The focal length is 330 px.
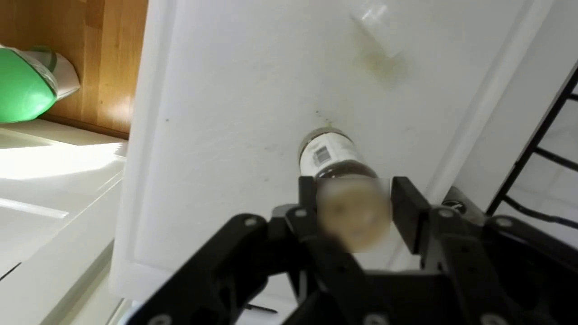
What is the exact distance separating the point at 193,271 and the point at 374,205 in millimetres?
95

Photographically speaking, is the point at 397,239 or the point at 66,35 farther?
the point at 66,35

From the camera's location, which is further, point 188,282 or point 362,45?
point 362,45

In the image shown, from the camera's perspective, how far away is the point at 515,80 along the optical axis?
0.307m

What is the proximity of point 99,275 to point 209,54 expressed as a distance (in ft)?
1.545

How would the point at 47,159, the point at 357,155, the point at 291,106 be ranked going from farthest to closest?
1. the point at 47,159
2. the point at 291,106
3. the point at 357,155

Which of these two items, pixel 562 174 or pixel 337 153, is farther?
pixel 562 174

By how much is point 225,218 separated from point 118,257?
0.122 meters

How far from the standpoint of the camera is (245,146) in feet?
0.942

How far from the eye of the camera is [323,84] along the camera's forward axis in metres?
0.267

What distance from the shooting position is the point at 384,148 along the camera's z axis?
0.290 m

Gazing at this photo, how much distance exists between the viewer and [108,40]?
3.907 ft

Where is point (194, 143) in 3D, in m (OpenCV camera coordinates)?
(-0.084, -0.018, 0.286)

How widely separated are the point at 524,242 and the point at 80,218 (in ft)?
2.348

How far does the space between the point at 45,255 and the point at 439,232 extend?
627 mm

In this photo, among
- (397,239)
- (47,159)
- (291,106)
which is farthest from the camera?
(47,159)

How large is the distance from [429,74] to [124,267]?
34.2 cm

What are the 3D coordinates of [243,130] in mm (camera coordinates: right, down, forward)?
(-41, -28, 282)

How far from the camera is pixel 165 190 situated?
304 millimetres

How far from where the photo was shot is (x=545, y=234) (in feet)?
0.373

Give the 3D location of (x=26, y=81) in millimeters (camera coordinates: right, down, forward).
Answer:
(-815, -251, 1019)

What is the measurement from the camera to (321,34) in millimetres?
253

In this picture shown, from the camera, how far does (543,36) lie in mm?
292
